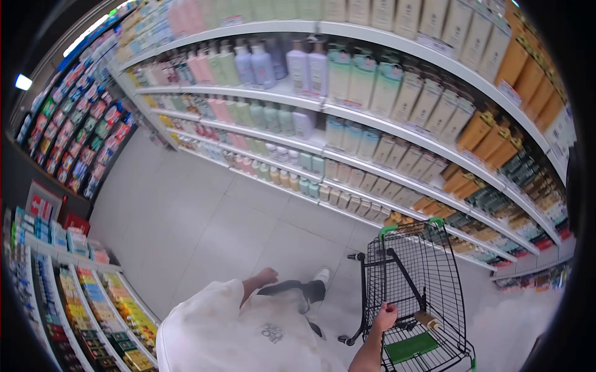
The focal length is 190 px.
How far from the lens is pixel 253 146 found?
4.344 feet

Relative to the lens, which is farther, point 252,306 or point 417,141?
point 417,141

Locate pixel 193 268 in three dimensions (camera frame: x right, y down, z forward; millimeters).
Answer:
(-941, 765, 1577)

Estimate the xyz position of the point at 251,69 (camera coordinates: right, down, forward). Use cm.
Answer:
(-16.0, -49.8, 65.8)

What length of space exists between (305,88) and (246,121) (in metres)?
0.480

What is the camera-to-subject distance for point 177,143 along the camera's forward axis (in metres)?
2.019

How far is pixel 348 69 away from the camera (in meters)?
0.516

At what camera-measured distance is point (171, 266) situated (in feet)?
5.238

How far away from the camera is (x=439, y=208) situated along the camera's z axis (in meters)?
0.874

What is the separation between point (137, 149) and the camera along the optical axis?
2.105 meters

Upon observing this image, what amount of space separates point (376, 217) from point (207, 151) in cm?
159.3

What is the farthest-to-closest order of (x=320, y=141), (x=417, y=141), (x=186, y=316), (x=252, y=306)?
(x=320, y=141), (x=417, y=141), (x=252, y=306), (x=186, y=316)

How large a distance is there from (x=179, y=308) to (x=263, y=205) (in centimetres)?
151.6

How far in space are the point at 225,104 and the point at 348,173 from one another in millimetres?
826

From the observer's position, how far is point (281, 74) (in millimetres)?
741

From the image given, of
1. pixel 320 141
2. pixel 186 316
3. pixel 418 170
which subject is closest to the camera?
pixel 186 316

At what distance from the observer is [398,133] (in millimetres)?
622

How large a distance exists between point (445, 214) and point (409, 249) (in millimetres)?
339

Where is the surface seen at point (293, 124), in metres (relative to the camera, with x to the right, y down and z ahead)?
(0.015, -0.323, 0.899)

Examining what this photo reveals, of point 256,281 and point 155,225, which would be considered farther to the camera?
point 155,225

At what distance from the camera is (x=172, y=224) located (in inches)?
67.19

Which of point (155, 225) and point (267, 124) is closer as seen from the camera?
point (267, 124)

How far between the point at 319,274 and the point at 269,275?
2.552ft
